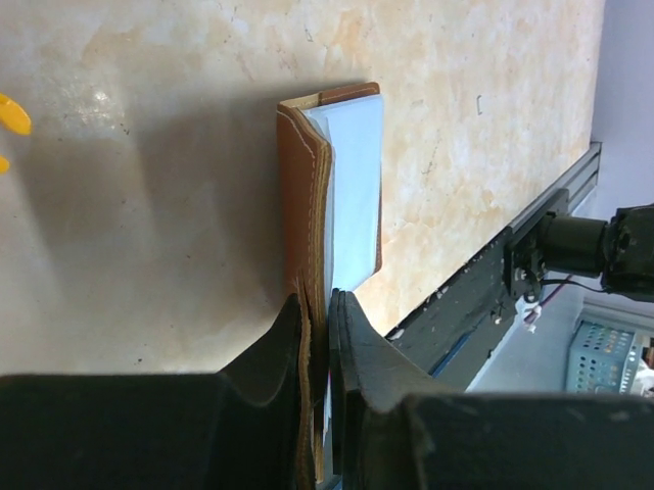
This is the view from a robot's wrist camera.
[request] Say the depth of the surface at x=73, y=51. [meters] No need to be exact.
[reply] Somewhere near 0.12 m.
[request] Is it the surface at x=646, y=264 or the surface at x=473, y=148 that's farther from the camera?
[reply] That's the surface at x=646, y=264.
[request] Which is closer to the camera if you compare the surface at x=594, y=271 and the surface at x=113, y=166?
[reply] The surface at x=113, y=166 is closer to the camera.
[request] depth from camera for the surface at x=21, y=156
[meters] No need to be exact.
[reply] Roughly 0.12 m from the viewpoint.
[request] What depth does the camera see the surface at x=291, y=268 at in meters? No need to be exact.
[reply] Close to 0.19 m.
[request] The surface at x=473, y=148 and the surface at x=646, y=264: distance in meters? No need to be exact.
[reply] Roughly 0.21 m in a straight line.
